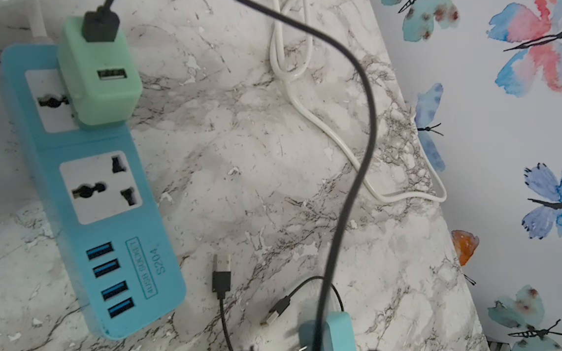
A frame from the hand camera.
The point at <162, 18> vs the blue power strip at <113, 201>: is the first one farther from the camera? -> Yes.
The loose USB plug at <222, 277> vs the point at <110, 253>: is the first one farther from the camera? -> Yes.
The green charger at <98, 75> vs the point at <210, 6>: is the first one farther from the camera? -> No.
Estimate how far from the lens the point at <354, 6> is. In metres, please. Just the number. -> 0.489
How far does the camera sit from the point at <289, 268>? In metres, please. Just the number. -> 0.303
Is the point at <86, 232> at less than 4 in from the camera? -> No.
